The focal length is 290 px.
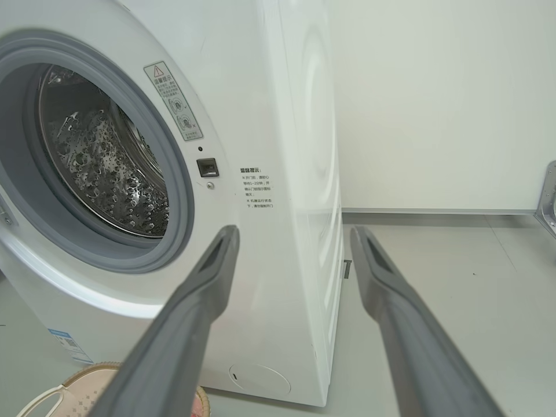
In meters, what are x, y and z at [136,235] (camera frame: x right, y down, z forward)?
(-0.236, 0.046, 0.479)

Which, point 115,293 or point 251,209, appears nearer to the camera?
point 251,209

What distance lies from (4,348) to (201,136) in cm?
87.0

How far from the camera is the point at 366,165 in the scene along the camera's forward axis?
84.9 cm

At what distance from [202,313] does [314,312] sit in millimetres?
332

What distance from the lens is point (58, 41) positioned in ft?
0.86

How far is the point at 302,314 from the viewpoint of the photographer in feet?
1.16

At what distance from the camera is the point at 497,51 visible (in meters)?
0.62

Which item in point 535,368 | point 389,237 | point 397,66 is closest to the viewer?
point 535,368

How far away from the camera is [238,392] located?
0.50 m

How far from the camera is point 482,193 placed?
0.80 metres

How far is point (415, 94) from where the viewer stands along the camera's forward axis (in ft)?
2.35

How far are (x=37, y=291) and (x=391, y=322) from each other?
2.060ft

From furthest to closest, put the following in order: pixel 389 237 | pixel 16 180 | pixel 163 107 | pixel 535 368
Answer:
pixel 389 237 → pixel 535 368 → pixel 16 180 → pixel 163 107

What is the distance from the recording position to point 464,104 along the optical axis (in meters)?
0.70

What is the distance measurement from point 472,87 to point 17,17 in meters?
0.84

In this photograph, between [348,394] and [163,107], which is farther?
[348,394]

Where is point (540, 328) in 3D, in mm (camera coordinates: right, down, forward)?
(527, 240, 544)

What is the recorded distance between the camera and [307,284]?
1.103 ft

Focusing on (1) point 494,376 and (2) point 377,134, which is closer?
(1) point 494,376

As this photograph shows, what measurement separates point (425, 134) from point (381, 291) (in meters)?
0.81

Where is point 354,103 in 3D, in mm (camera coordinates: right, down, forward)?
(205, -282, 769)

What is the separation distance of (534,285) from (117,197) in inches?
35.72
